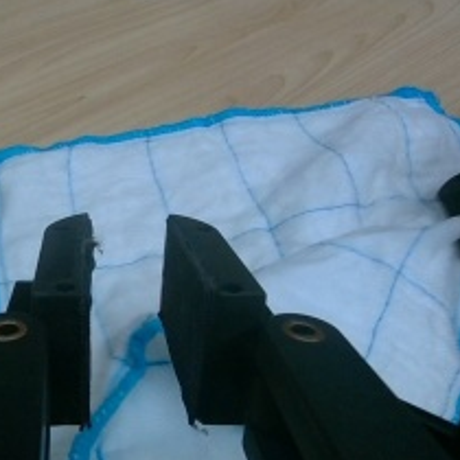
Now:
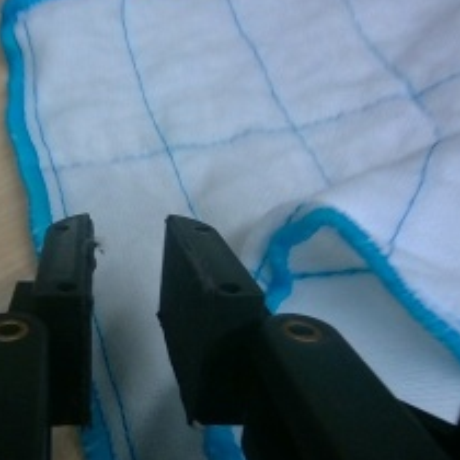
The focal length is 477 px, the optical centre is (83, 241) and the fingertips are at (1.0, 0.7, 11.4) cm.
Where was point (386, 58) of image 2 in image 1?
[257, 199]
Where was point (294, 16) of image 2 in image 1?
[194, 167]
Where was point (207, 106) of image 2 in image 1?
[119, 237]
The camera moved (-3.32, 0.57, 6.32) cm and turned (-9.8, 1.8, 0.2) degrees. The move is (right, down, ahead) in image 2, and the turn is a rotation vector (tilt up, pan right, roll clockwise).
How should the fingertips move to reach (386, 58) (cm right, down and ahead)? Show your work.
Same point in image 1: (257, 199)
Lens distortion: small
Without the rotation = (257, 199) rotated by (9.8, -1.8, -0.2) degrees = (245, 115)
Disparity in x = 245 - 386 = -141 px
Pixels from centre = 245 - 83 = 162 px
Depth = (focal length * move right - pixels from centre * move ahead) / disparity = (477 * (-3.32) - 162 * 6.32) / (-141) = (-1583.64 - 1023.84) / (-141) = -2607.48 / (-141) = 18.5 cm
Right of the camera: about 11.9 cm
Down from the camera: about -7.2 cm
From the fingertips = (right, down, depth) - fingertips = (11.9, -7.2, 18.5) - (1.0, 0.7, 11.4) = (10.9, -7.9, 7.1) cm
Between the fingers? no
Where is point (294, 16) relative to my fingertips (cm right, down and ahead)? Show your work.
Same point in image 1: (194, 167)
Lens distortion: small
Without the rotation = (194, 167) rotated by (9.8, -1.8, -0.2) degrees = (182, 81)
Disparity in x = 182 - 294 = -112 px
Pixels from centre = 182 - 83 = 99 px
Depth = (focal length * move right - pixels from centre * move ahead) / disparity = (477 * (-3.32) - 99 * 6.32) / (-112) = (-1583.64 - 625.68) / (-112) = -2209.32 / (-112) = 19.7 cm
Right of the camera = (x - centre x) * depth / focal length = (294 - 83) * 19.7 / 477 = 8.7 cm
Down from the camera = (y - centre y) * depth / focal length = (16 - 241) * 19.7 / 477 = -9.3 cm
From the fingertips = (right, down, depth) - fingertips = (8.7, -9.3, 19.7) - (1.0, 0.7, 11.4) = (7.7, -10.0, 8.3) cm
Between the fingers? no
